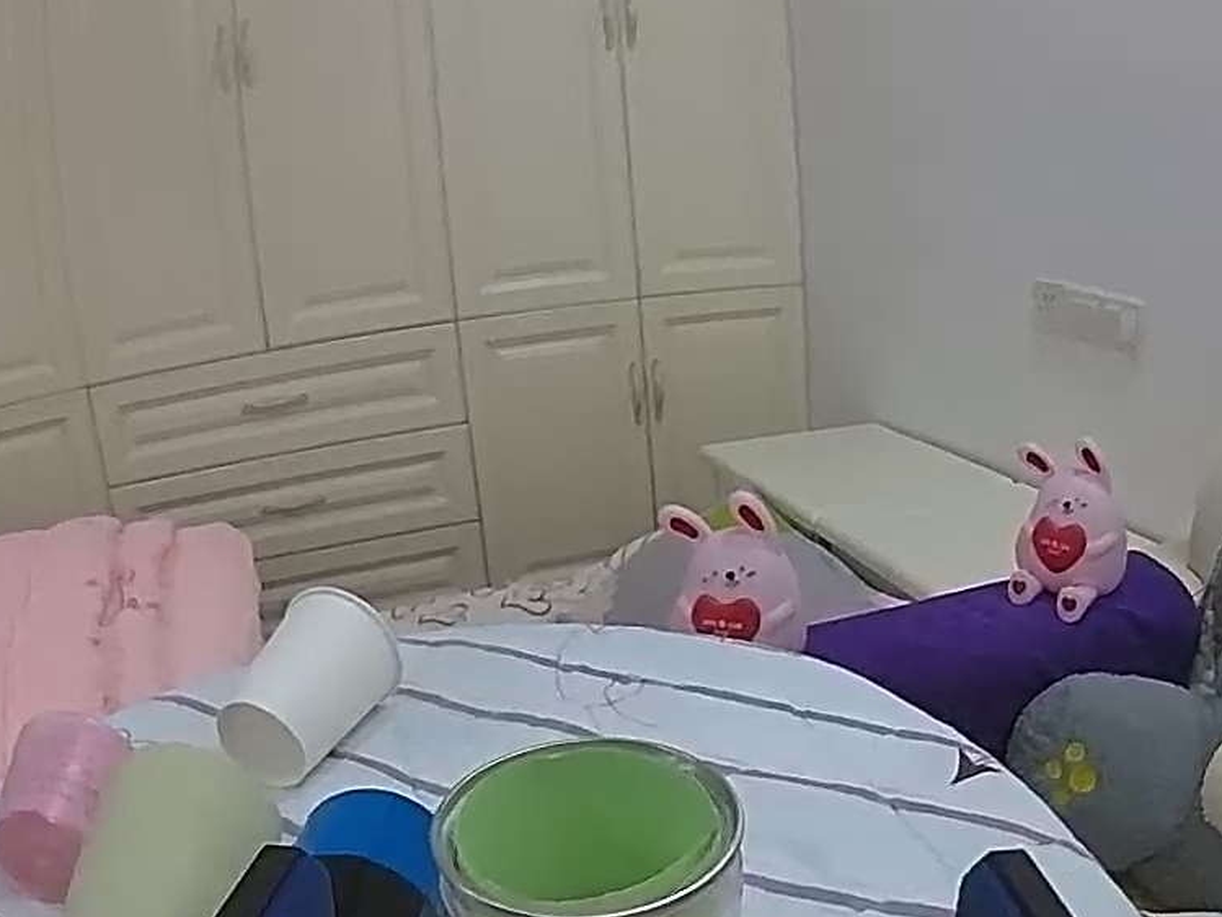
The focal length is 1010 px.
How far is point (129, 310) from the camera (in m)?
1.809
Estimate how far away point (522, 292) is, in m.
2.050
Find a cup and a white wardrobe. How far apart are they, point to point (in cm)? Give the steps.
Cup: at (327, 668), depth ≈ 48.0 cm
White wardrobe: at (263, 85), depth ≈ 173.1 cm
Gap across the image ≈ 122.9 cm
Depth gap = 173.1 - 48.0 = 125.1 cm
Total distance = √(gap across the image² + depth gap²) = √(122.9² + 125.1²) = 175.4 cm
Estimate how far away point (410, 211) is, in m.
1.919
